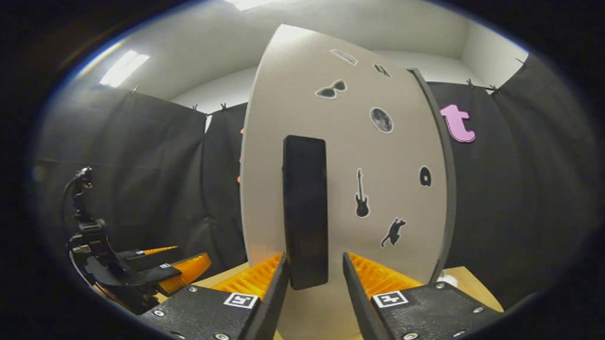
What depth would a depth sensor at the camera report for the cabinet door at (348, 159)? Tell me briefly. Answer: The cabinet door at (348, 159) appears at a camera distance of 0.195 m.
I want to know how far the spot at (463, 210) is from the camera. Tell me briefly. Answer: The spot at (463, 210) lies at roughly 0.665 m from the camera.
I want to know how far the handle at (306, 210) is from the camera. Tell me briefly. Answer: In camera coordinates, the handle at (306, 210) has a depth of 0.148 m.
What's the distance from my viewpoint to the spot at (167, 233)? Tell me briefly. Answer: From the lens, the spot at (167, 233) is about 0.871 m away.
What is the depth separation between the spot at (473, 180) and the spot at (228, 216), the farther of the two? Tell me briefly. Answer: Relative to the spot at (473, 180), the spot at (228, 216) is further back by 0.420 m.
Check whether the spot at (215, 183) lies at a greater depth than the spot at (373, 305). Answer yes or no. Answer: Yes.
please estimate depth for the spot at (372, 281)
Tell me briefly. Answer: The distance between the lens and the spot at (372, 281) is 0.086 m.
